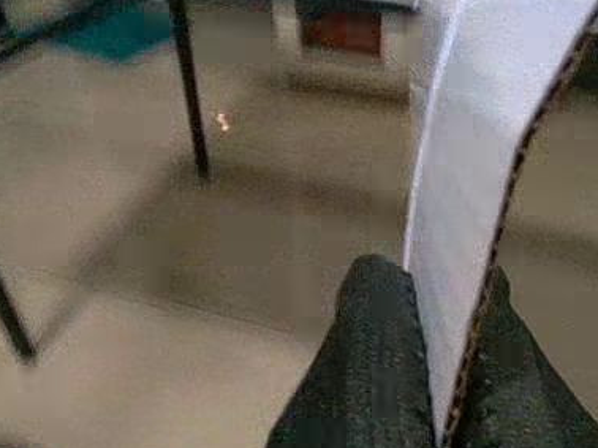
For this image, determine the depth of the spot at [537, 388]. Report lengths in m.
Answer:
Approximately 0.063 m.
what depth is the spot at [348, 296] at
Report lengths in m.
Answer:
I'd estimate 0.081 m.
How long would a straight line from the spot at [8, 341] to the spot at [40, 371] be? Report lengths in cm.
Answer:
Estimated: 6.7 cm.
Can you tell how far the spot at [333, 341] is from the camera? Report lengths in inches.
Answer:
Its depth is about 2.9 in.
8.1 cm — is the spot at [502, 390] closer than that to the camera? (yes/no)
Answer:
yes
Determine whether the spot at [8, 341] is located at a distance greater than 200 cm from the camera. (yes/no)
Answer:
no
